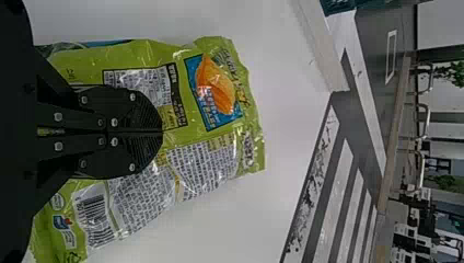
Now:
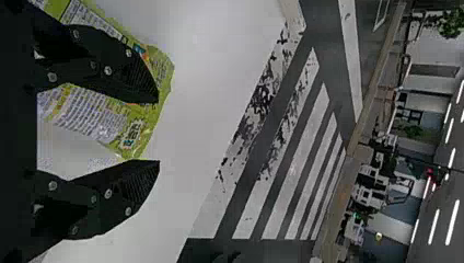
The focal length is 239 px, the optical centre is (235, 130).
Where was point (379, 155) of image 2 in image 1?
[414, 211]
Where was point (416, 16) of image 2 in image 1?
[423, 69]
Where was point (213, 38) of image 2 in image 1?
[266, 126]
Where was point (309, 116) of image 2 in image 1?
[334, 175]
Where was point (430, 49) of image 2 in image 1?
[444, 97]
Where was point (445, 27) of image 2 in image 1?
[457, 77]
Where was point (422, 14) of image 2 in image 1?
[430, 66]
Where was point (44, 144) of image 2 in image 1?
out of view
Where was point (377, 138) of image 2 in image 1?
[408, 192]
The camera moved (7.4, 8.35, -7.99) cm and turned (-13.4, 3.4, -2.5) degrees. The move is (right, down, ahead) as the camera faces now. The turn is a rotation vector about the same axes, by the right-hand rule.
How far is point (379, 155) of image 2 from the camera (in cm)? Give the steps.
Match in image 1: (414, 211)
Lens distortion: small
Without the rotation = (414, 211) rotated by (13.4, -3.4, 2.5) degrees = (382, 157)
Disparity in x = 382 − 379 = 3 px, too small to triangulate
Estimated depth ≈ 794.3 cm
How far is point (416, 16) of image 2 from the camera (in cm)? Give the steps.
Match in image 1: (423, 69)
Lens distortion: small
Without the rotation = (423, 69) rotated by (13.4, -3.4, 2.5) degrees = (420, 18)
Disparity in x = 420 − 416 = 4 px, too small to triangulate
Estimated depth ≈ 696.1 cm
